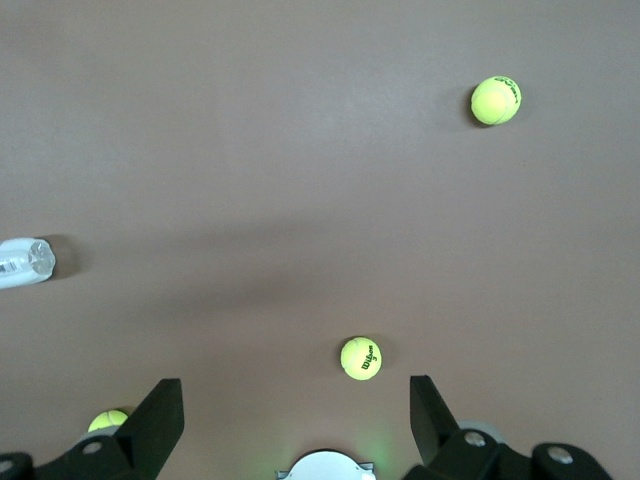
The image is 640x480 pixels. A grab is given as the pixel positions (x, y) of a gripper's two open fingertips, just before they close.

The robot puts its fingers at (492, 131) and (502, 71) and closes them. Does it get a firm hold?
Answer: Yes

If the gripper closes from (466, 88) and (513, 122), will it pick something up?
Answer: Yes

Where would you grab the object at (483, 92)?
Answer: [[486, 72], [498, 130]]

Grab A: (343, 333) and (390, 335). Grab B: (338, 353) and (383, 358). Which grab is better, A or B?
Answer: B

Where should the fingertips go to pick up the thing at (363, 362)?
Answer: [[335, 360], [385, 351]]

